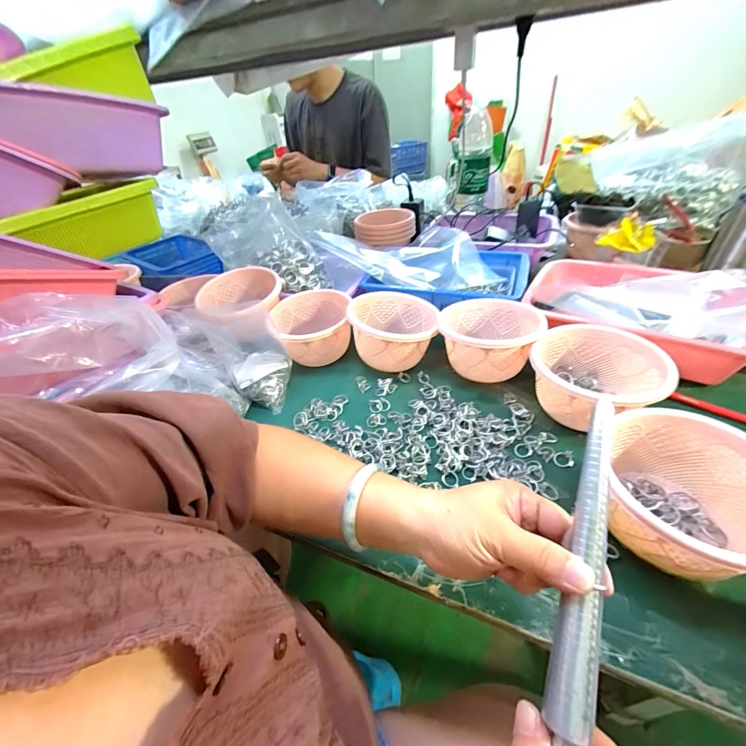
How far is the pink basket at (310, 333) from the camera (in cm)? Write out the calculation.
Edge pixels: (273, 327), (351, 328)
Physical span ≈ 13.8 cm
Span in pixels = √((351 − 273)² + (328 − 327)²) = 78 px
Focal length ≈ 340 px
Depth = focal length × physical span ÷ span in pixels = 340 × 13.8 ÷ 78 = 60.2 cm
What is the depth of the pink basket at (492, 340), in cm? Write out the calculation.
Edge pixels: (438, 326), (548, 326)
Physical span ≈ 17.0 cm
Span in pixels = 548 − 438 = 110 px
Depth = focal length × physical span ÷ span in pixels = 340 × 17.0 ÷ 110 = 52.5 cm
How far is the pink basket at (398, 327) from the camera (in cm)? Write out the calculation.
Edge pixels: (347, 312), (439, 313)
Physical span ≈ 15.3 cm
Span in pixels = √((439 − 347)² + (313 − 312)²) = 92 px
Depth = focal length × physical span ÷ span in pixels = 340 × 15.3 ÷ 92 = 56.5 cm
